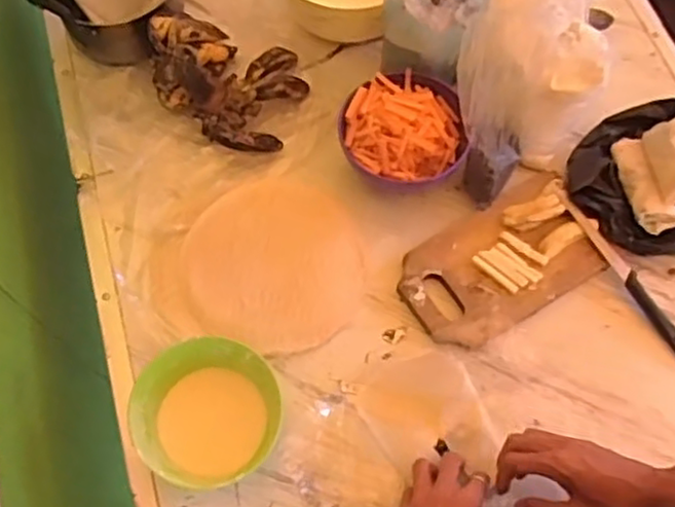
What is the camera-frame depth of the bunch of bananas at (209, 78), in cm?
87.2
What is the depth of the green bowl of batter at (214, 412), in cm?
72.8
